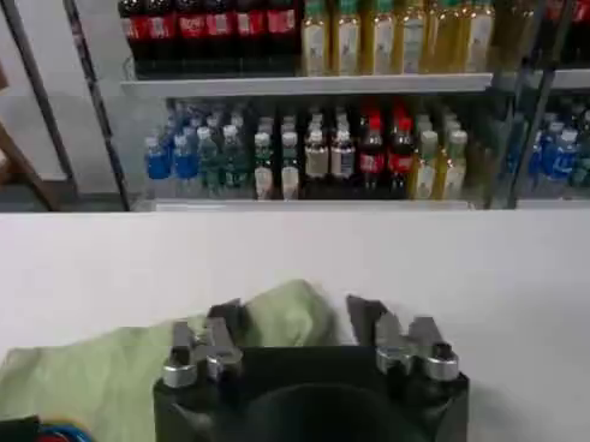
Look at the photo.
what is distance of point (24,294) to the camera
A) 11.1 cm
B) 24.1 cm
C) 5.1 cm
B)
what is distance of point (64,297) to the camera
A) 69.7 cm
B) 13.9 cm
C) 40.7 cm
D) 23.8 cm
D)
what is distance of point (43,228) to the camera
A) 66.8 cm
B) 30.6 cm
B)
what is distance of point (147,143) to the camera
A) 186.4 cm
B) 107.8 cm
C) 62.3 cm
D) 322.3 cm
B)
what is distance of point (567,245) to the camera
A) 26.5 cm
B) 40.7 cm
A)
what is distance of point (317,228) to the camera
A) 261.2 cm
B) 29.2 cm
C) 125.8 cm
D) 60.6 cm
B)
